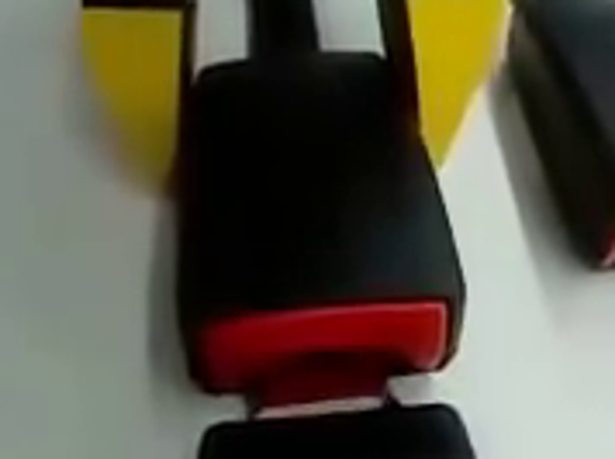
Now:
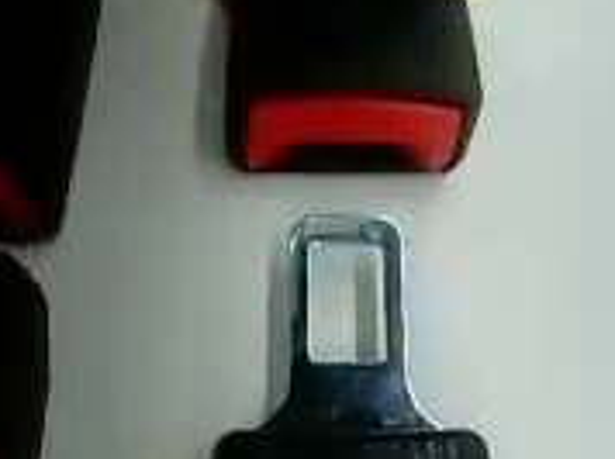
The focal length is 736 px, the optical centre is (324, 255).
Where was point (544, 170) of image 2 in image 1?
out of view
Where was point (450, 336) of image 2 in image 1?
out of view
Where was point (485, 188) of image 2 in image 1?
out of view
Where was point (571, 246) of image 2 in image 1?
out of view
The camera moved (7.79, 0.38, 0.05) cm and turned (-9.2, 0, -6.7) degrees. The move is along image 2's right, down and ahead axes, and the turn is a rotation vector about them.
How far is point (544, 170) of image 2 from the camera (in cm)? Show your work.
Same point in image 1: out of view, so can't triangulate
Depth by eye ≈ 16.8 cm
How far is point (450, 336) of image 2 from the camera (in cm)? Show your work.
Same point in image 1: out of view, so can't triangulate
Depth by eye ≈ 15.1 cm
